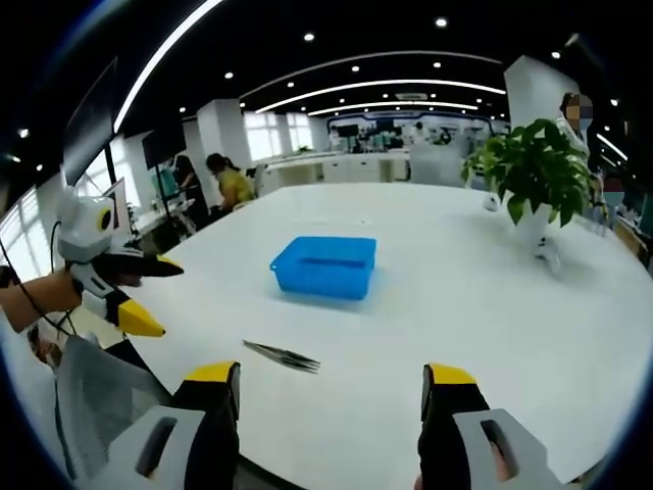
Of the container located at x=327, y=264 and the tweezers located at x=283, y=356, the shallower in depth is the tweezers.
The depth at point x=513, y=292 is 28.1 cm.
Between point x=221, y=420 and point x=471, y=141, the one closer to the camera is point x=221, y=420.
